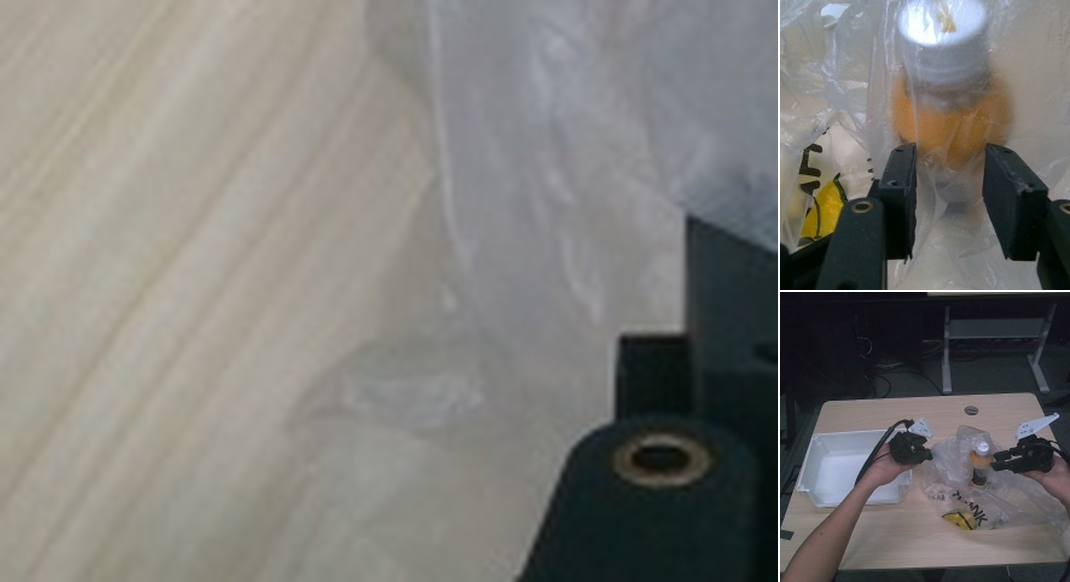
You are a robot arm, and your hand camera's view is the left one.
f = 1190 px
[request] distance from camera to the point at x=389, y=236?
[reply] The camera is 0.255 m from the point at x=389, y=236.
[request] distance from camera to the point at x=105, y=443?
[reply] The camera is 0.257 m from the point at x=105, y=443.
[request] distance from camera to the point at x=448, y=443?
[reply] The camera is 0.233 m from the point at x=448, y=443.
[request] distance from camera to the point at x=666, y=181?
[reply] The camera is 0.126 m from the point at x=666, y=181.
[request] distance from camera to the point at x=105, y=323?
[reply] The camera is 0.267 m from the point at x=105, y=323.
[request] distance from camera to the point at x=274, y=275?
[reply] The camera is 0.260 m from the point at x=274, y=275.
